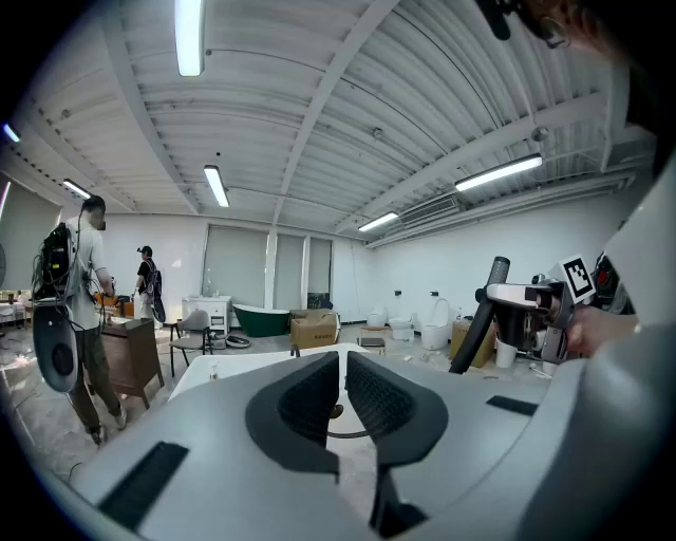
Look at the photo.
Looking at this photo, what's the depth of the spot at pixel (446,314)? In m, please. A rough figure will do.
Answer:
2.9
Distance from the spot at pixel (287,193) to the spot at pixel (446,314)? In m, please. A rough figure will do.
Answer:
4.0
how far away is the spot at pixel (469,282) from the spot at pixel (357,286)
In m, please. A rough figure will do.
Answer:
3.1
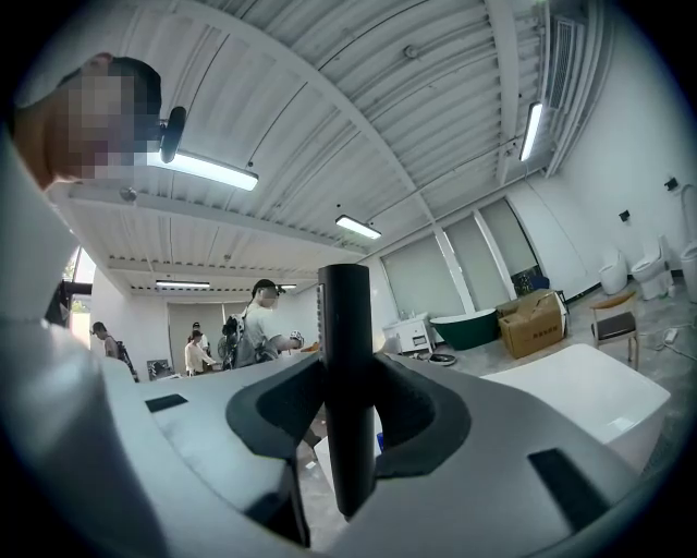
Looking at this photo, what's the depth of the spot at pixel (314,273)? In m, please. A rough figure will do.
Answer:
5.4
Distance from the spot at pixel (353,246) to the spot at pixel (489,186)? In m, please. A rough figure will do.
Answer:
3.4
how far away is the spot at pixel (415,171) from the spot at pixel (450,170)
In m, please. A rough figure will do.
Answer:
0.5
